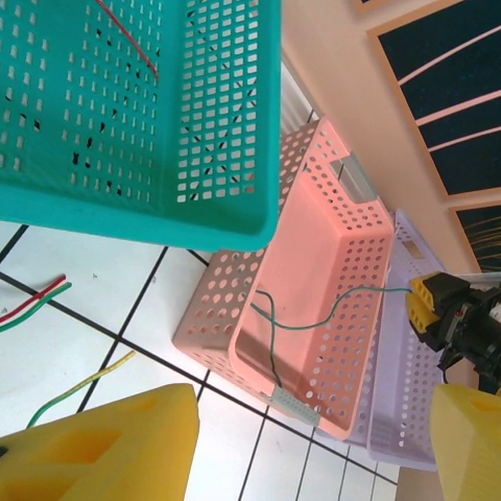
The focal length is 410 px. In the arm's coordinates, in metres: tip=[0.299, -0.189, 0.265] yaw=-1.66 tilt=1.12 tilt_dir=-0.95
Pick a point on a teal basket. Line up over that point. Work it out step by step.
Teal basket: pixel (101, 104)
Where the gripper would land: left of the image
Error right in the image ≈ 0.078 m
Error up in the image ≈ 0.187 m
Image right, in the arm's axes = (cos(yaw), sin(yaw)) = (cos(-1.66), sin(-1.66)) = (-0.089, -0.996)
Image up, in the arm's axes = (-sin(yaw), cos(yaw)) = (0.996, -0.089)
Move = error right × image right + error up × image up = 0.078 × (-0.089, -0.996) + 0.187 × (0.996, -0.089) = (0.179, -0.094) m
Target = tip + move = (0.299, -0.189) + (0.179, -0.094) = (0.478, -0.283) m
Length of the move = √(0.179² + (-0.094)²) = 0.202 m
Lined up to begin with (within 0.02 m)? 0.202 ≥ 0.02, so no
